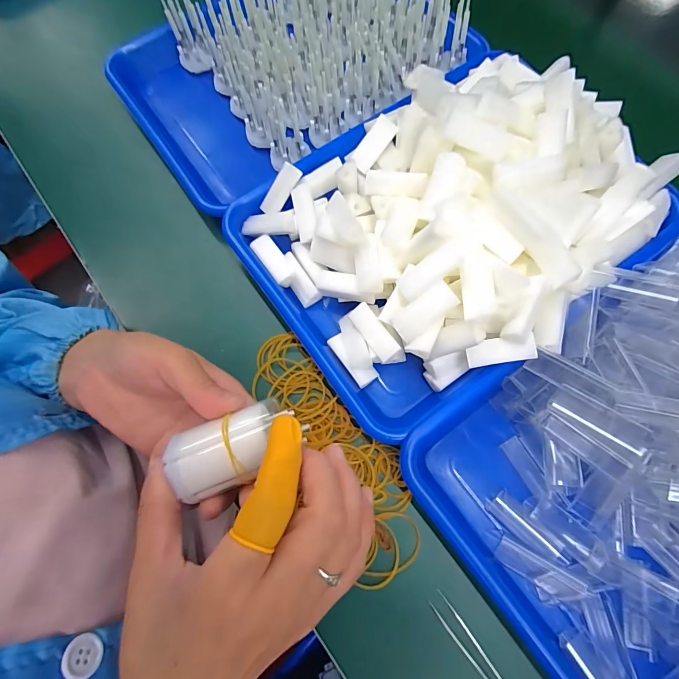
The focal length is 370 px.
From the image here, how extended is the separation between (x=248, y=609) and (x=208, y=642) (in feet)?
0.068

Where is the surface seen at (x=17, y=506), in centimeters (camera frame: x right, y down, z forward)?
(-18.3, 9.5, 20.9)

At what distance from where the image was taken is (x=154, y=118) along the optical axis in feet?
1.283

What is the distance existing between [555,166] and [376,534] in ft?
0.938

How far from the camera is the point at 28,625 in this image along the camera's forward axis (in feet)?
0.599

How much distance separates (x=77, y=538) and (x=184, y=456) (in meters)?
0.105

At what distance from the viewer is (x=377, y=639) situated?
0.252 m

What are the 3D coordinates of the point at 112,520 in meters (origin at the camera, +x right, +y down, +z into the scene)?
(-0.151, 0.121, 0.243)

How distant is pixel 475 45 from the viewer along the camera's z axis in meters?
0.390

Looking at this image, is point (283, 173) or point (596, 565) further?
point (283, 173)

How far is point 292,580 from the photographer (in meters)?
0.153

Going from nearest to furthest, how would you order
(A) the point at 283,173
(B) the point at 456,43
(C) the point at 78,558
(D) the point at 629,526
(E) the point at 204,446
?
(E) the point at 204,446
(C) the point at 78,558
(D) the point at 629,526
(A) the point at 283,173
(B) the point at 456,43

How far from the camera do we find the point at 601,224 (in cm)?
27.7

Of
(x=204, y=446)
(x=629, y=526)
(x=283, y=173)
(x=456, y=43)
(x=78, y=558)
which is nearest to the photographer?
(x=204, y=446)

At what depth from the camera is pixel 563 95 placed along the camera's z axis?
0.256 meters

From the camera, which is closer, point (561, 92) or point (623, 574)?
point (623, 574)

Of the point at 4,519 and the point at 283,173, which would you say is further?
the point at 283,173

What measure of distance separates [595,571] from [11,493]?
14.09 inches

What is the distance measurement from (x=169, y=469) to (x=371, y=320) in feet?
0.532

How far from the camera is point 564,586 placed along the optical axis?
23.5cm

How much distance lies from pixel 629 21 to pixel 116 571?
71.18 inches

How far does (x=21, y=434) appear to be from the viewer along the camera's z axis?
21.8cm

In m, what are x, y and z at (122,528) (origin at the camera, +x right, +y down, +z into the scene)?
(-0.146, 0.128, 0.246)
